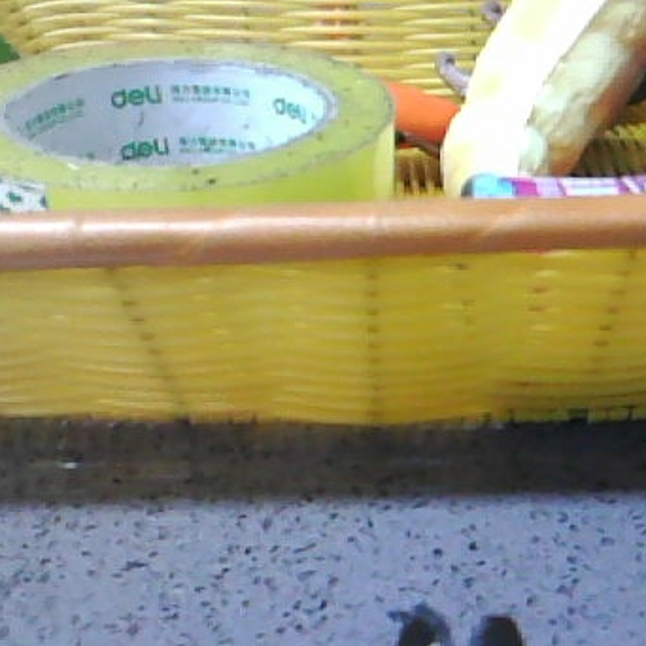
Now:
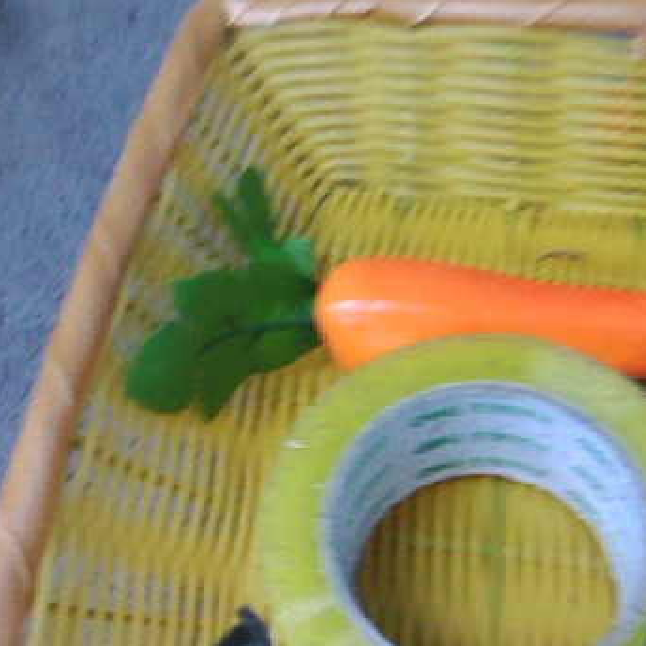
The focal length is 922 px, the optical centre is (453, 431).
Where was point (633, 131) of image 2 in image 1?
[346, 24]
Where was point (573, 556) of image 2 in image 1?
hidden
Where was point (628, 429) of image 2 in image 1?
[313, 72]
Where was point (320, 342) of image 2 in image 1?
hidden
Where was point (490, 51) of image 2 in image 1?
out of view
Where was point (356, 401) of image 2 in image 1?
[51, 66]
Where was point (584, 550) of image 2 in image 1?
hidden
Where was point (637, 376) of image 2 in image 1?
hidden
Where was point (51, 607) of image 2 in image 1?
out of view
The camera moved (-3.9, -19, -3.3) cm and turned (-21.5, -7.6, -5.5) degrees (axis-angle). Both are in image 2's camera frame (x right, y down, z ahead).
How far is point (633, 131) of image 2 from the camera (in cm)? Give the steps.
Same point in image 1: (346, 24)
Lens distortion: small
Without the rotation = (346, 24) rotated by (21.5, 7.6, 5.5) degrees = (528, -503)
Shift in y = -503 − 131 = -634 px
Pixels from centre = -503 − 431 = -934 px
Depth = (focal length × move down − pixels from centre × move ahead) ÷ shift = (922 × (-19) − (-934) × (-3.3)) ÷ (-634) = (-17518 − 3082.2) ÷ (-634) = -20600.2 ÷ (-634) = 32.5 cm
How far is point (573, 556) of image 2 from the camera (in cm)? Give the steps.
Same point in image 1: hidden, so can't triangulate
Depth ≈ 27.2 cm
